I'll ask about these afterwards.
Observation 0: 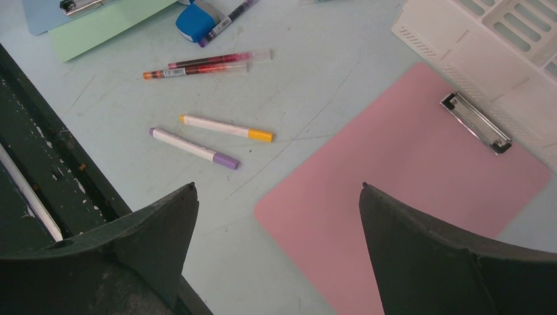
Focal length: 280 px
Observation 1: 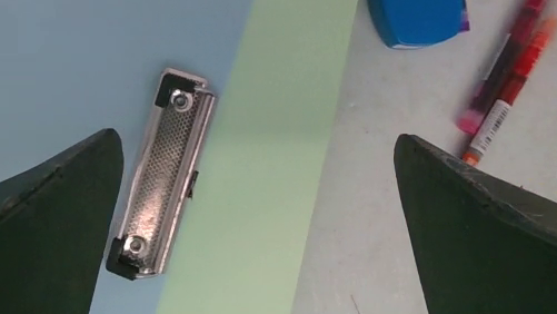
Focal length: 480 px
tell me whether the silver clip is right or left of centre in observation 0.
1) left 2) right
2
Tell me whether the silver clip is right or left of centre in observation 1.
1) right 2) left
2
